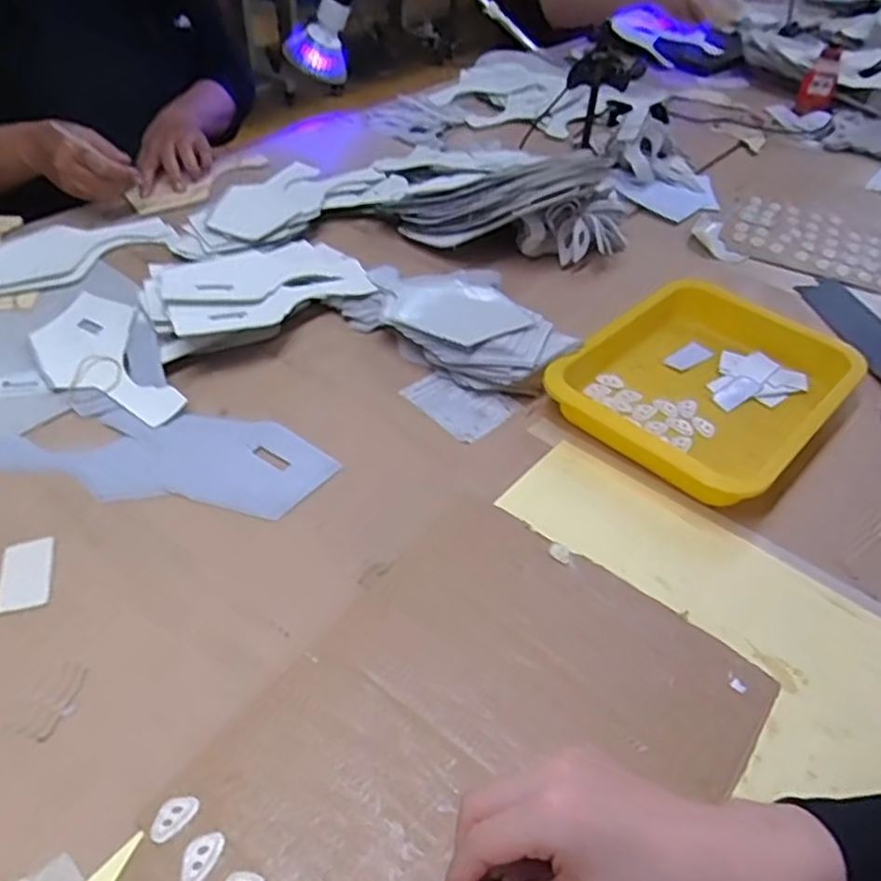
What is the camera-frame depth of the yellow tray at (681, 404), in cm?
62.8
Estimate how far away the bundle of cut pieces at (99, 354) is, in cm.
62.4
